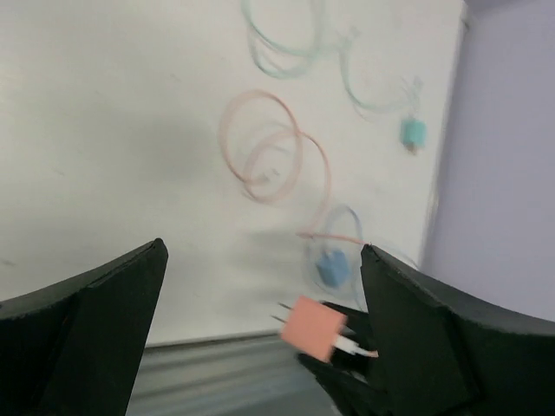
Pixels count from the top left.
Prompt: quick q: pixel (329, 117) under 41 inches from the cam? True or false?
Response: true

Prompt: What's the depth to pixel (524, 190)? A rough figure will do.
Response: 27 inches

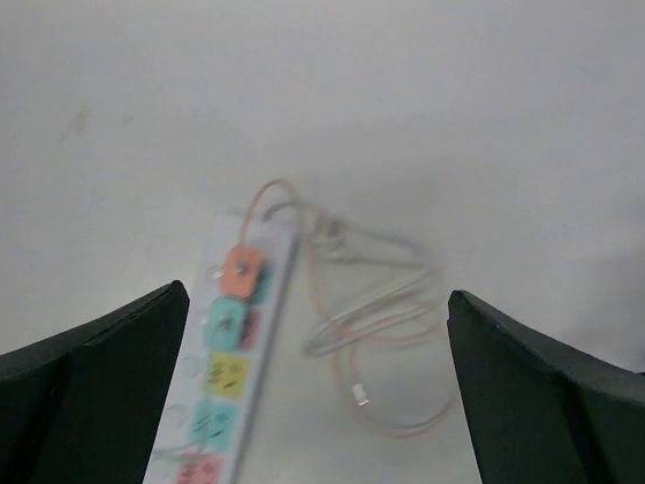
Prompt: quick q: pixel (392, 426) under 27 inches from the cam? True or false?
Response: true

Prompt: What's the depth to pixel (43, 469)? A rough figure will do.
Response: 3 inches

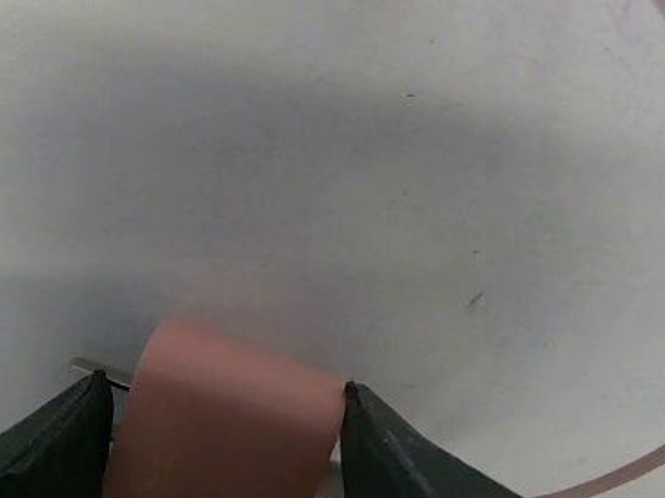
Prompt: quick q: pixel (608, 466) under 4 inches from the cam? True or false?
Response: false

Prompt: What's the depth to pixel (293, 305)? A rough figure will do.
Response: 7 inches

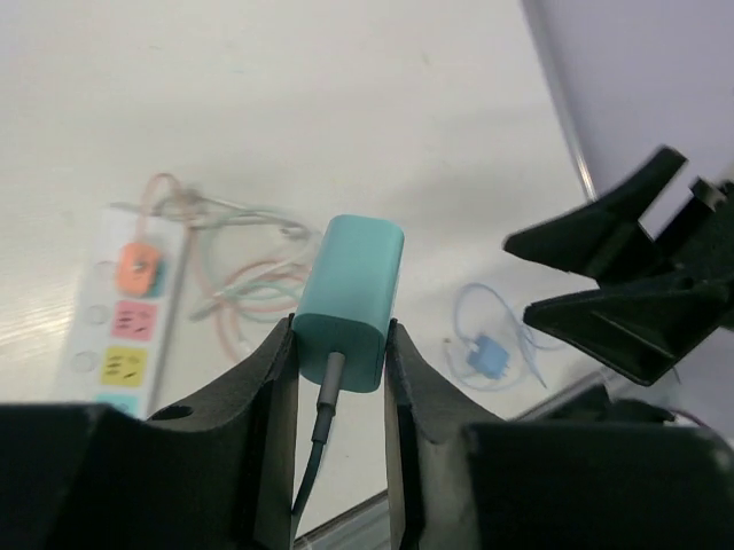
Prompt: quick q: pixel (156, 130) under 8 inches from the cam? True or false?
Response: false

Prompt: What's the depth to pixel (309, 193)? A rough figure will do.
Response: 21 inches

